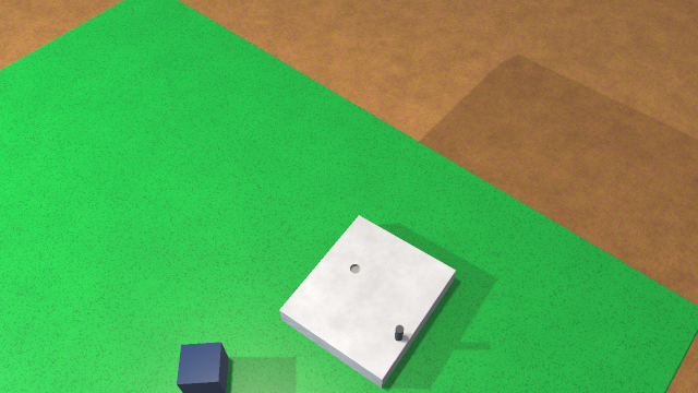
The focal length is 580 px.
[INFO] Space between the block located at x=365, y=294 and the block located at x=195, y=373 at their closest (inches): 2.6 in
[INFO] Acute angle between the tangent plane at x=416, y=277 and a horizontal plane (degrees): 0°
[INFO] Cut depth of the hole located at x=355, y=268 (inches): 0.2 in
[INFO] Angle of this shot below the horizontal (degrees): 53°
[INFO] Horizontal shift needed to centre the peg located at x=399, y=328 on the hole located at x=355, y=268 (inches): 3.5 in
